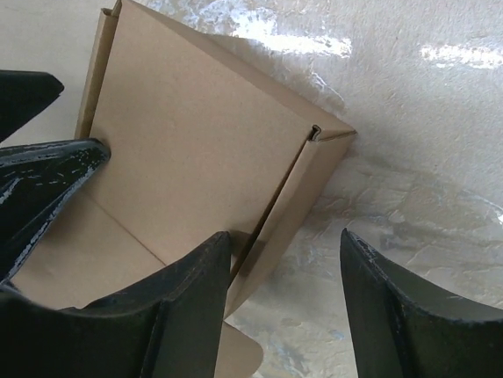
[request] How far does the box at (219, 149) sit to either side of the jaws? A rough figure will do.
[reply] Left 1 in.
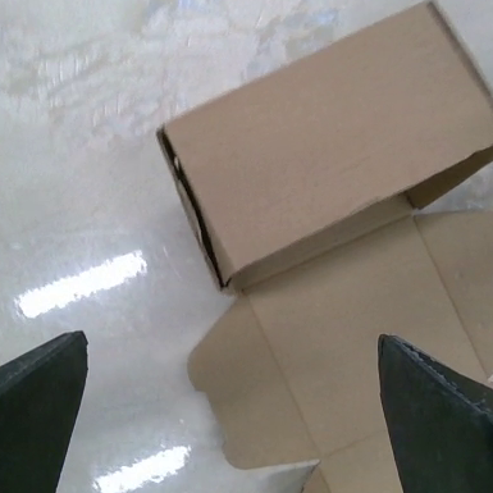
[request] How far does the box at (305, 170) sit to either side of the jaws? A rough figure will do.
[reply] Right 1 in.
